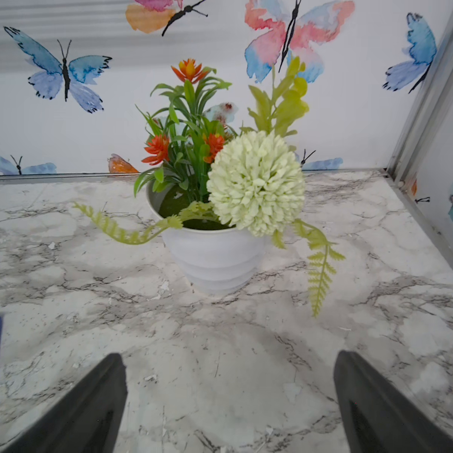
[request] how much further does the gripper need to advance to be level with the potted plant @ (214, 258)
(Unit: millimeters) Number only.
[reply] 119
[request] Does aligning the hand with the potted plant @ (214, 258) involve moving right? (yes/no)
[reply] no
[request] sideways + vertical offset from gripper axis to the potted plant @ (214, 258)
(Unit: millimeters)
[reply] left by 11 / down by 32
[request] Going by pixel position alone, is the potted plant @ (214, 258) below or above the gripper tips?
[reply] above
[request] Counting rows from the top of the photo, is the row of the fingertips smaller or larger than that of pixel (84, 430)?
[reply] smaller
